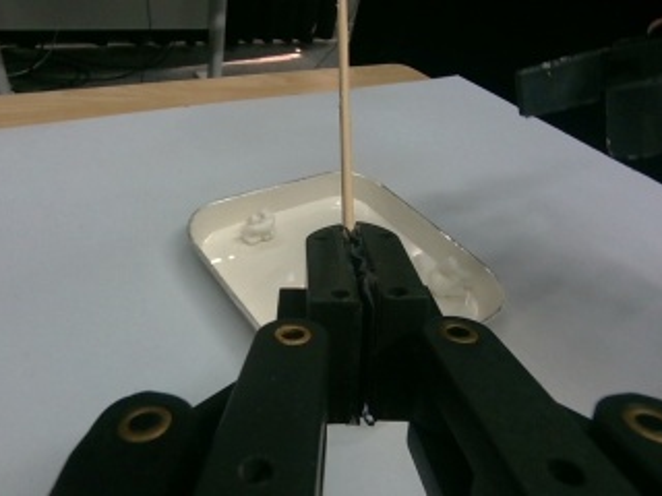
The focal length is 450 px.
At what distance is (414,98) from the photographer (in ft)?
1.745

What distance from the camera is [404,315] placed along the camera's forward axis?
0.076 m

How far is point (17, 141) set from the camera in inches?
12.13

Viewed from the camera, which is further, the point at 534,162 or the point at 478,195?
the point at 534,162

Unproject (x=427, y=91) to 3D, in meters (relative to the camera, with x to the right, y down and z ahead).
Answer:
(0.117, -0.191, 0.556)

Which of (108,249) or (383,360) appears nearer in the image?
(383,360)

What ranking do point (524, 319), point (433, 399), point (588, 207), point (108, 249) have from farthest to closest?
point (588, 207), point (524, 319), point (108, 249), point (433, 399)

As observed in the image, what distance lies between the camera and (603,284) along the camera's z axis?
1.091 ft

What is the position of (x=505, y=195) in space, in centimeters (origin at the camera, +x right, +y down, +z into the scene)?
(15.2, -4.6, 40.1)

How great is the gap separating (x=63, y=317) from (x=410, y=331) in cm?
20.0

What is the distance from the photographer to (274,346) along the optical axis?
2.66 inches

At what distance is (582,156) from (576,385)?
1.115 ft

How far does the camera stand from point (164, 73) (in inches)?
74.58

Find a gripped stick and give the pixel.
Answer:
(344, 114)

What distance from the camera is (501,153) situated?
0.466 meters

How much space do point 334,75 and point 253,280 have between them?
1.355 feet

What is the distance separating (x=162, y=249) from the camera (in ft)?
0.860

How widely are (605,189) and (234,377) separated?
41.7 cm
